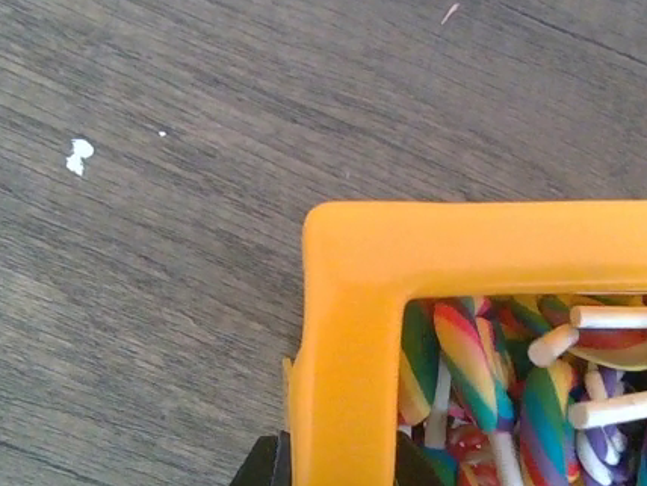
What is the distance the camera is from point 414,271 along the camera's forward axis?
0.223 feet

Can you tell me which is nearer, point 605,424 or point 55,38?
point 605,424

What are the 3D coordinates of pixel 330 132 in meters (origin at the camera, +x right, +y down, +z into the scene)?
(0.002, -0.027, 0.144)

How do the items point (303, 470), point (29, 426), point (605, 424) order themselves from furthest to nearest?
point (29, 426)
point (605, 424)
point (303, 470)

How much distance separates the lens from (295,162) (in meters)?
0.142

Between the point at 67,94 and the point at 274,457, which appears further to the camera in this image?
the point at 67,94

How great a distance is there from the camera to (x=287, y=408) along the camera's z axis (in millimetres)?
137

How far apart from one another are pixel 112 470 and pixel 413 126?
10.7cm

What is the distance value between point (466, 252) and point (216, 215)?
8.3 cm

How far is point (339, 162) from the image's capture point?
0.470 feet

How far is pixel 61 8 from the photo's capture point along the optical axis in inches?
5.51

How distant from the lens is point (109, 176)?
0.138 meters

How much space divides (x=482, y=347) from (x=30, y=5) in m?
0.127

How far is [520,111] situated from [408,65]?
0.030 metres

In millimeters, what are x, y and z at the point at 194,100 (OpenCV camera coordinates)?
(-31, -34, 141)

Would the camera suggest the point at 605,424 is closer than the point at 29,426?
Yes

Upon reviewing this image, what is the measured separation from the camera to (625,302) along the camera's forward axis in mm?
114

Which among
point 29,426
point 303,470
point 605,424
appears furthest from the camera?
point 29,426

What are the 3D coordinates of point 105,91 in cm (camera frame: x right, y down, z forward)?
(-5.1, -3.5, 14.0)

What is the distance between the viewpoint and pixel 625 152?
150mm

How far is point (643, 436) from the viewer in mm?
109

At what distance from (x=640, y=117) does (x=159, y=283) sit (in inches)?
5.01
